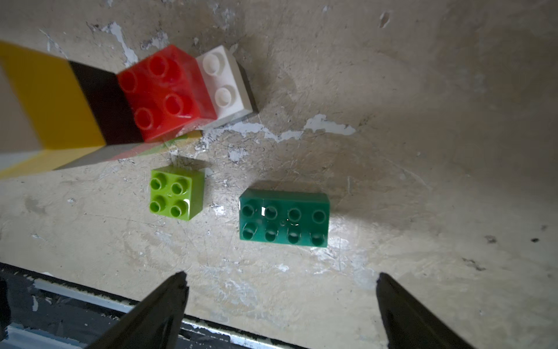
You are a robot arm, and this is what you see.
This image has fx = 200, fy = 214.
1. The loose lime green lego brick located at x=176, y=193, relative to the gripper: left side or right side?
My answer: left.
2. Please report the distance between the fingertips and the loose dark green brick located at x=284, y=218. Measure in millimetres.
About 47 mm.
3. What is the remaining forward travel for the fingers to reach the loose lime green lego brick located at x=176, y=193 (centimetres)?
Still 5.5 cm.
